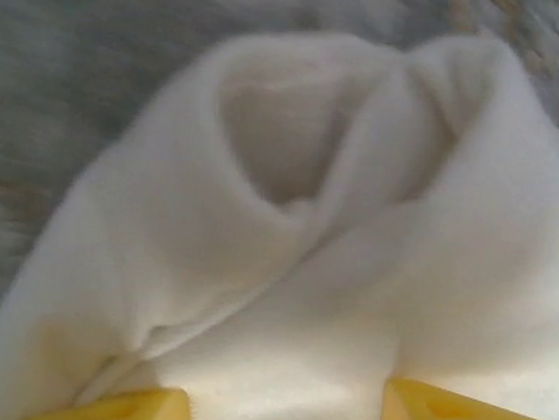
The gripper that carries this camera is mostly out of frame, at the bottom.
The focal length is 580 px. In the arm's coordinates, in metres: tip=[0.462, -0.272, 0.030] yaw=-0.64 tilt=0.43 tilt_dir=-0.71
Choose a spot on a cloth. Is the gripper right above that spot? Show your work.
Cloth: pixel (332, 213)
Where the gripper would land: (277, 413)
Offset right in the image ≈ 0.009 m
Offset up in the image ≈ 0.035 m
Image right, in the arm's axes = (cos(yaw), sin(yaw)) = (cos(-0.64), sin(-0.64)) = (0.802, -0.597)
Image up, in the arm's axes = (-sin(yaw), cos(yaw)) = (0.597, 0.802)
Move = offset right * image right + offset up * image up = 0.009 * (0.802, -0.597) + 0.035 * (0.597, 0.802) = (0.028, 0.023) m
Target = tip + move = (0.462, -0.272) + (0.028, 0.023) = (0.490, -0.249) m
Length of the move = sqrt(0.028^2 + 0.023^2) = 0.036 m
Lined up (within 0.02 m)? 0.036 >= 0.02, so no
